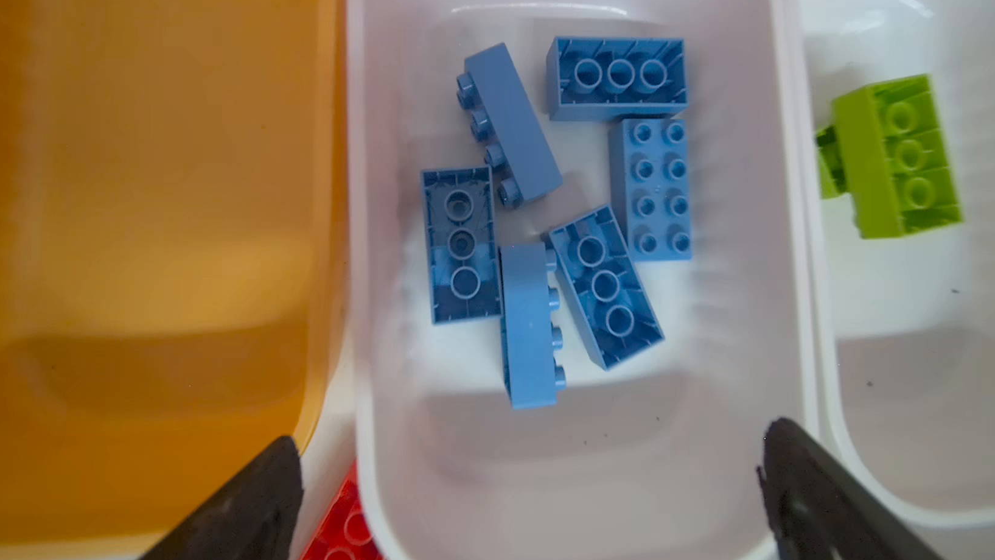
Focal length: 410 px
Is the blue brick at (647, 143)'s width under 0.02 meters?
no

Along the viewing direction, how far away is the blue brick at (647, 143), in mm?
194 millimeters

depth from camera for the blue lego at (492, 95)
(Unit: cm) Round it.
18 centimeters

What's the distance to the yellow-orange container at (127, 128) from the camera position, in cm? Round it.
19 centimeters

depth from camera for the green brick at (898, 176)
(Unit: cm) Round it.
18 centimeters

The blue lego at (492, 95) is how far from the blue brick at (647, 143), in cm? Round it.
8 centimeters

